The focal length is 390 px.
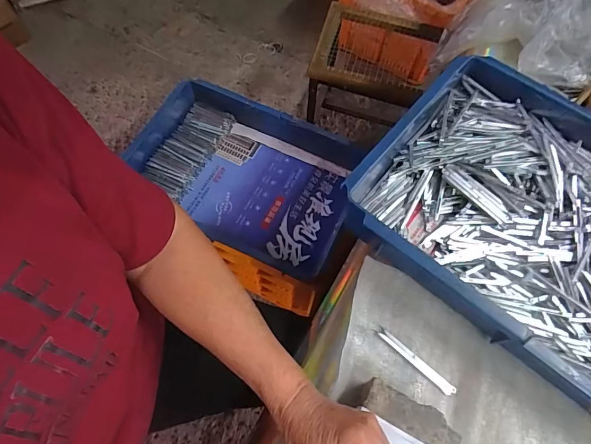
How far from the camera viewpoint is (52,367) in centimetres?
23.4

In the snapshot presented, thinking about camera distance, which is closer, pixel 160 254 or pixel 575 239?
pixel 160 254

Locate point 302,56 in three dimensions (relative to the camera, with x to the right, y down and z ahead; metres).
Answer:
(0.020, -0.508, 1.207)

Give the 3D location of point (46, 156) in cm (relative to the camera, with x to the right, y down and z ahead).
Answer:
(-13.9, -3.7, 22.0)

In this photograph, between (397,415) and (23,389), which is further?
(397,415)

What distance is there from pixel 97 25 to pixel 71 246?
47.37 inches

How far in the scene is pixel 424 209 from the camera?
46.9cm

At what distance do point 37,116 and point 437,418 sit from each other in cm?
38.1

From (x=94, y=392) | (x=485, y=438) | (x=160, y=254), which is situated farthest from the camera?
(x=485, y=438)

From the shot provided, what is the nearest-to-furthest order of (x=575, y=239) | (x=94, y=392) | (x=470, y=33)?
(x=94, y=392)
(x=575, y=239)
(x=470, y=33)

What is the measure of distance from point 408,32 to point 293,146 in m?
0.41

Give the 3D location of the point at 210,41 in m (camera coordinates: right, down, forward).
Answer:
(-0.258, -0.549, 1.198)

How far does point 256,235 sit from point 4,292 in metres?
0.54

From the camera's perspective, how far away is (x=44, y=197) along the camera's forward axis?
217 millimetres

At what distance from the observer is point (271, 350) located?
337 millimetres

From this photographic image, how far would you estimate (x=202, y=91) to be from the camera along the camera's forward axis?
0.78m

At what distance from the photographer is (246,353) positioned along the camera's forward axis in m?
0.33

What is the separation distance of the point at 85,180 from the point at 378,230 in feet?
0.84

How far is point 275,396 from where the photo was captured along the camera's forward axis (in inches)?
12.77

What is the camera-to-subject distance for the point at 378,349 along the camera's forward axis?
40.8 cm

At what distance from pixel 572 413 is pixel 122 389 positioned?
1.364ft

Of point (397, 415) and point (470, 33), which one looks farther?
point (470, 33)

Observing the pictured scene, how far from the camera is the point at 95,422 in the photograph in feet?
0.92
